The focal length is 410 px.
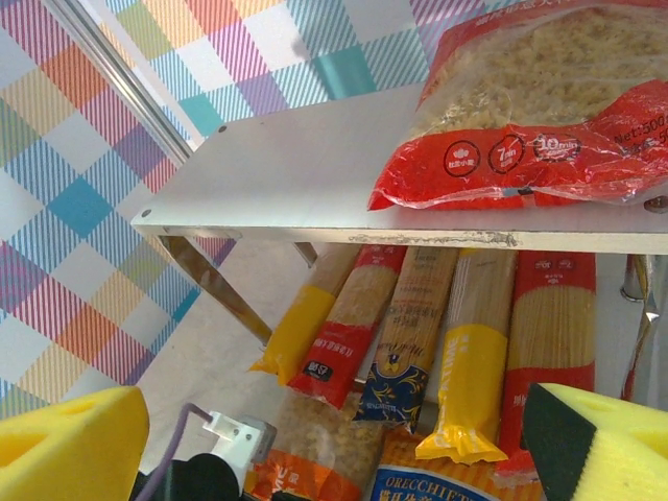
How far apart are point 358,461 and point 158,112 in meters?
0.781

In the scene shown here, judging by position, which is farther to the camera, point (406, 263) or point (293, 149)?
point (406, 263)

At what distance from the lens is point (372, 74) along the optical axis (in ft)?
2.010

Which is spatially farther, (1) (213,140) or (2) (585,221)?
(1) (213,140)

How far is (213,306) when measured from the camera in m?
0.883

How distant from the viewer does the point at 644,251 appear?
0.200m

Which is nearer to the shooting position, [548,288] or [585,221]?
[585,221]

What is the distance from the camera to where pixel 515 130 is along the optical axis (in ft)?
0.743

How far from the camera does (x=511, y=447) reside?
377mm

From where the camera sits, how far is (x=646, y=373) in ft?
0.974

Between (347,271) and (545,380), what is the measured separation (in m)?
0.324

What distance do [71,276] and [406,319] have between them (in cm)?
63.8

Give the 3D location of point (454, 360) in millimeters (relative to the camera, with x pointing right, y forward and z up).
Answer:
(137, 446, -118)

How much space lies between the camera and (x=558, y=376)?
400 millimetres

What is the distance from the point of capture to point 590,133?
20.8 cm

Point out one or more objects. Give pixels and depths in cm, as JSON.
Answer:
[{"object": "shelf", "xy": [303, 172], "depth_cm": 37.3}, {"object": "red bag", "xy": [543, 115], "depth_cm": 22.6}]

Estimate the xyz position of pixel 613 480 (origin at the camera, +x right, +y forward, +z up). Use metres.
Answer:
(0.046, 0.066, -0.037)

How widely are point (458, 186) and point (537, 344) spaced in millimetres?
281
